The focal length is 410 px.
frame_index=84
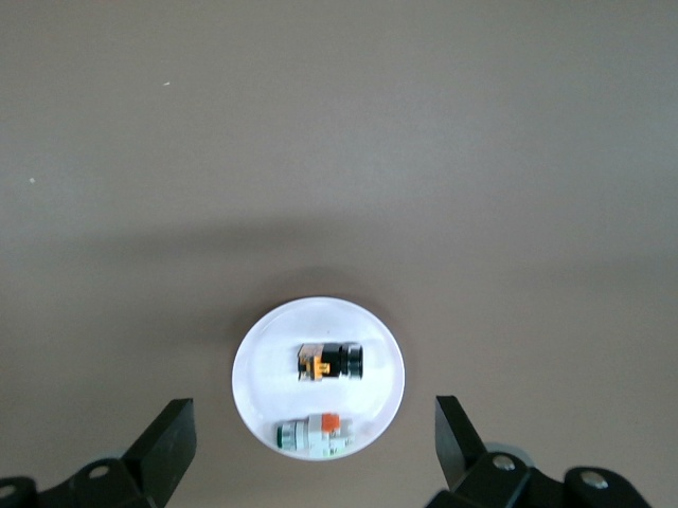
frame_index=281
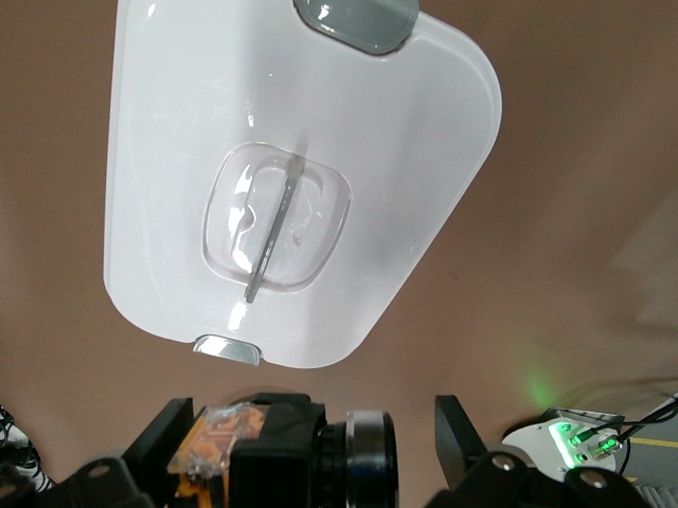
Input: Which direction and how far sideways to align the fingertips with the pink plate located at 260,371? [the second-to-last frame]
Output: Left: 7.5 cm.
